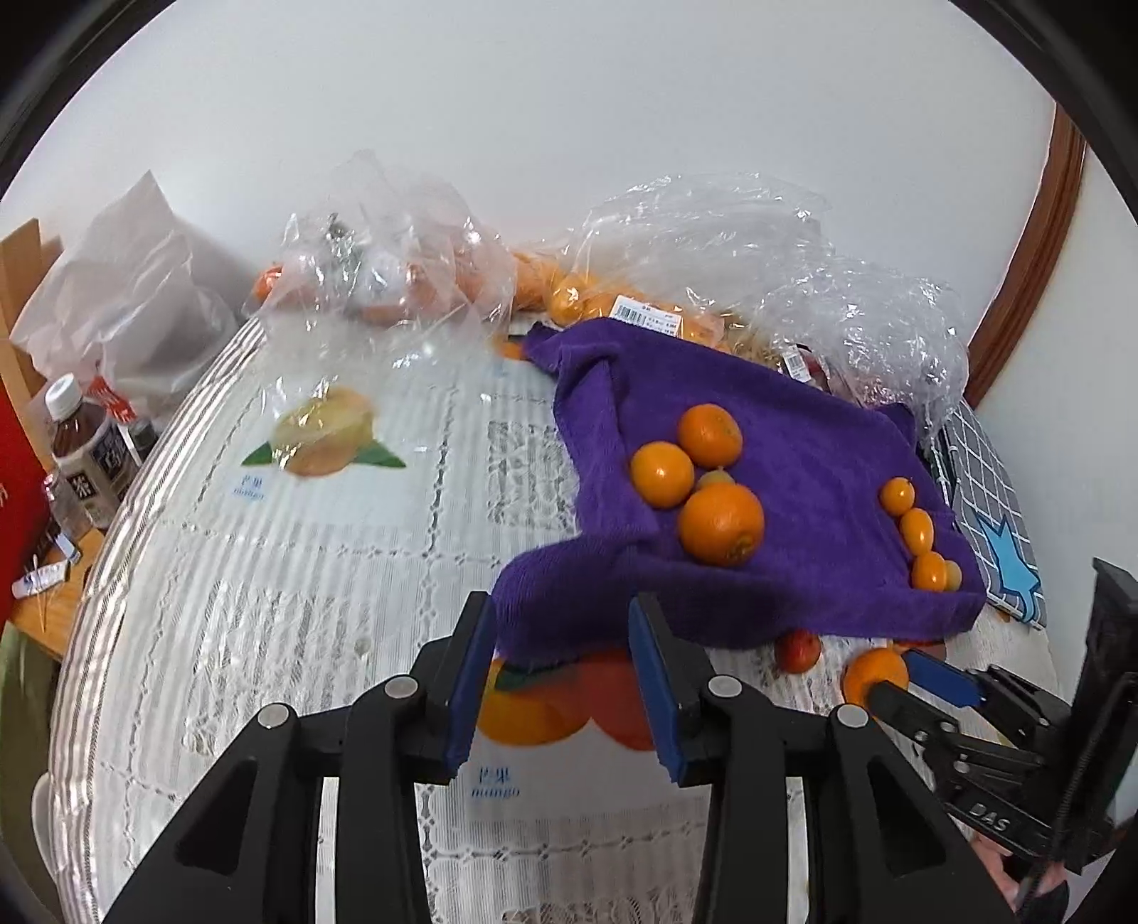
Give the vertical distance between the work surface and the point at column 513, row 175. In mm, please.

104

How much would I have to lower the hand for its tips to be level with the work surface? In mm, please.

46

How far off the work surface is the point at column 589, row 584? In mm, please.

32

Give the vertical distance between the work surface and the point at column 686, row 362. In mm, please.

24

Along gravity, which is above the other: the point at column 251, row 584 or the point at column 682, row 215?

point at column 682, row 215

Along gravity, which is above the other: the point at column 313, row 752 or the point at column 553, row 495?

point at column 313, row 752

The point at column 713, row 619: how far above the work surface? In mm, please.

17

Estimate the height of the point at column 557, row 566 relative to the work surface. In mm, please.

32

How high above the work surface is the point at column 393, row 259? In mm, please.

59

